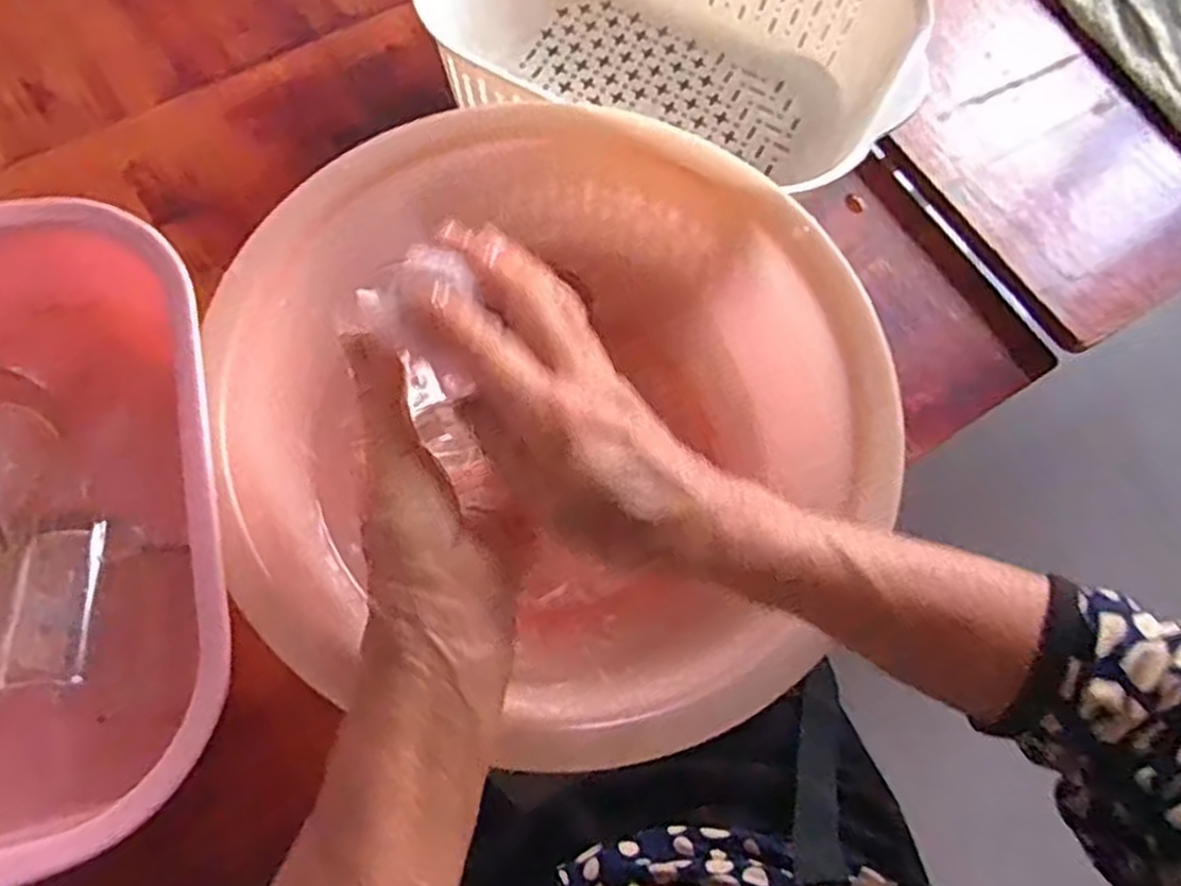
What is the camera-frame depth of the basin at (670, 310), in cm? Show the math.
Edges: (213, 436), (904, 436)
Real size across the line of sight ≈ 36.5 cm
Apparent size = 904 - 213 = 691 px
Focal length ≈ 830 px
Distance from the camera = focal length · real size / apparent size = 830 · 36.5 / 691 = 43.8 cm
